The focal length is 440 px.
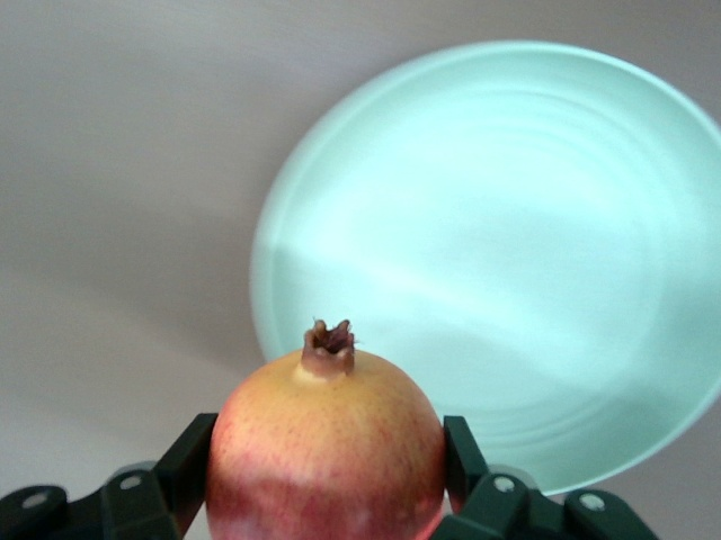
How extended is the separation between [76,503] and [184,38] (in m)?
0.198

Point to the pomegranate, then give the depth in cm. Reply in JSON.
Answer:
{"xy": [326, 451], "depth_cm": 10.9}

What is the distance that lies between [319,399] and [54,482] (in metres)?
0.307

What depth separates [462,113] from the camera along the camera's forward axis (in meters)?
0.199

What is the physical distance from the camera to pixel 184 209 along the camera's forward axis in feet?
0.772

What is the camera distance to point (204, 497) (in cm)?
13.7

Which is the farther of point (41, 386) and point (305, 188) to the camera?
point (41, 386)

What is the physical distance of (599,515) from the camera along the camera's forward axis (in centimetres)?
9.5

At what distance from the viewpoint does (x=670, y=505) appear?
255 millimetres

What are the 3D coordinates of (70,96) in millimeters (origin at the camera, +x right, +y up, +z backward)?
(-152, 91, -223)

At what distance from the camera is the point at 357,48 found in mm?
201

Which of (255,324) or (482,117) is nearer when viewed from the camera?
(482,117)

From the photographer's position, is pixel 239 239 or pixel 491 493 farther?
pixel 239 239

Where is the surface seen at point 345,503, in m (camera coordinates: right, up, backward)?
(-0.004, -0.057, -0.106)

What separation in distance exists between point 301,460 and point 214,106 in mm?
179

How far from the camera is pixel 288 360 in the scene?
0.137 metres

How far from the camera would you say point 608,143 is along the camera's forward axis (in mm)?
196

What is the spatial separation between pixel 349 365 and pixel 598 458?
18.0 centimetres
